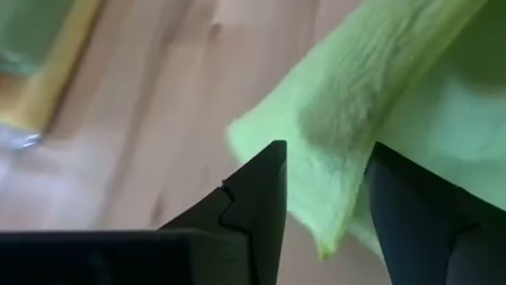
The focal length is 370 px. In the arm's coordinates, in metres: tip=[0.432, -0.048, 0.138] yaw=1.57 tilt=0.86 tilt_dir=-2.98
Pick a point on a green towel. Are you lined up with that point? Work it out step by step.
Green towel: pixel (33, 0)
Spot straight below the gripper: (351, 223)
Error right in the picture ≈ -0.224 m
Error up in the picture ≈ 0.159 m
Picture right, in the arm's axes = (cos(yaw), sin(yaw)) = (cos(1.57), sin(1.57)) = (0.001, 1.000)
Picture up, in the arm's axes = (-sin(yaw), cos(yaw)) = (-1.000, 0.001)
Move = error right × picture right + error up × picture up = -0.224 × (0.001, 1.000) + 0.159 × (-1.000, 0.001) = (-0.159, -0.224) m
Target = tip + move = (0.432, -0.048) + (-0.159, -0.224) = (0.273, -0.272) m
Length of the move = √((-0.159)² + (-0.224)²) = 0.275 m
Lined up (within 0.02 m)? 0.275 ≥ 0.02, so no
